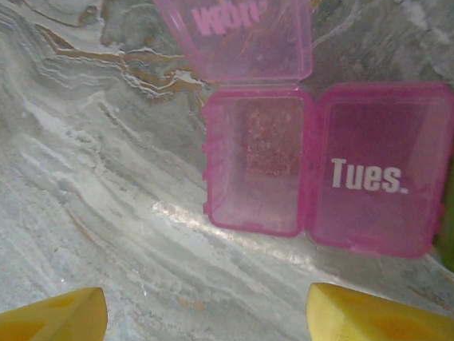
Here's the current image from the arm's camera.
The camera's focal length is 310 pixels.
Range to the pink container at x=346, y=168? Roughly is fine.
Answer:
about 7 cm
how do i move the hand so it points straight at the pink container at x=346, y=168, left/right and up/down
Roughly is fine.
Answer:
right by 3 cm and up by 4 cm
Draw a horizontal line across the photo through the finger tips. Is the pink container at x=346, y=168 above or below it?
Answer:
above
